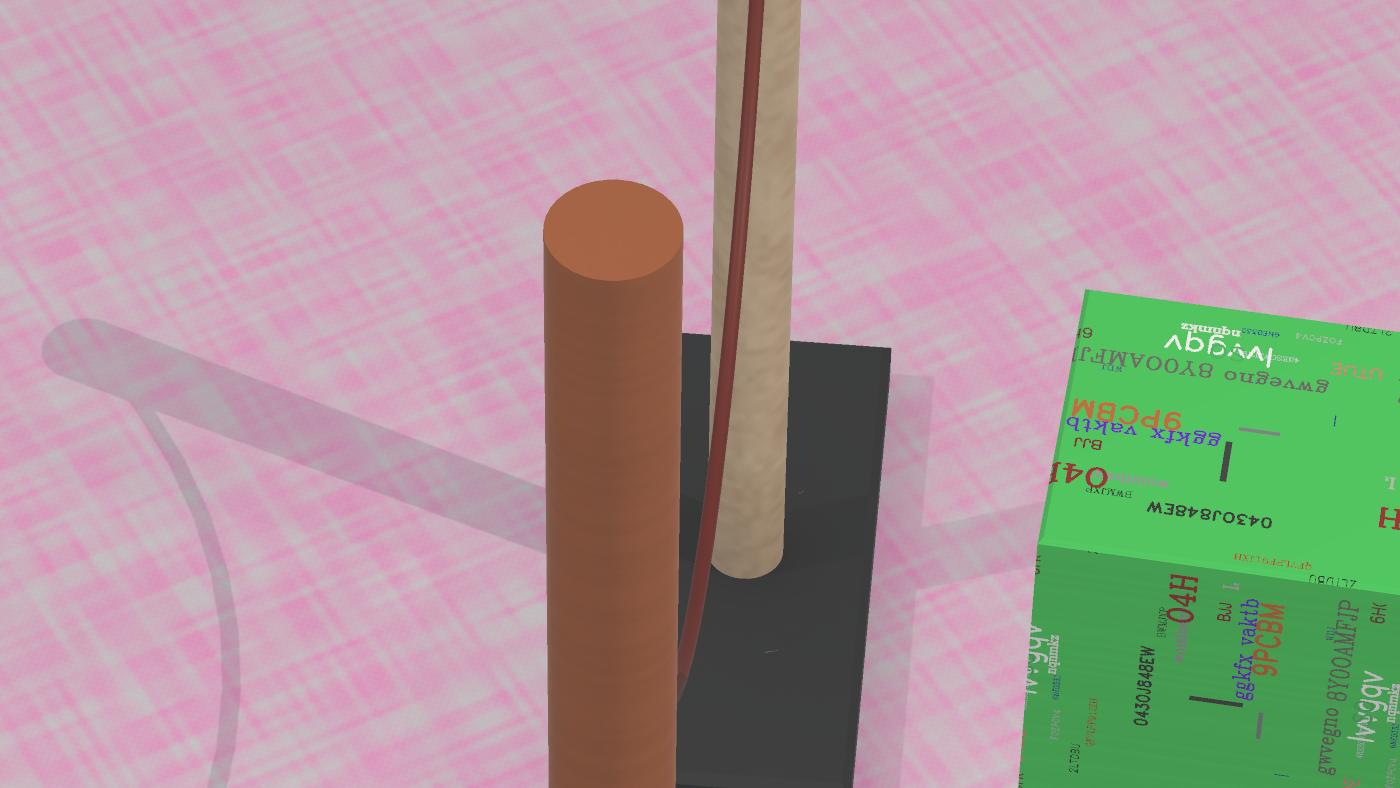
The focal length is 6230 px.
### Quick one: depth of the spot at pixel (730,474)? [m] Leave out the unit.
1.31

### How far does the camera sit from the spot at pixel (782,733)? [m] Leave out the unit.
1.31

### how far is it the spot at pixel (856,481) to the spot at pixel (1233,59)
[m] Leave out the unit.
0.17

### Looking at this photo, what's the depth of the spot at pixel (485,538)? [m] Leave out the unit.
1.36

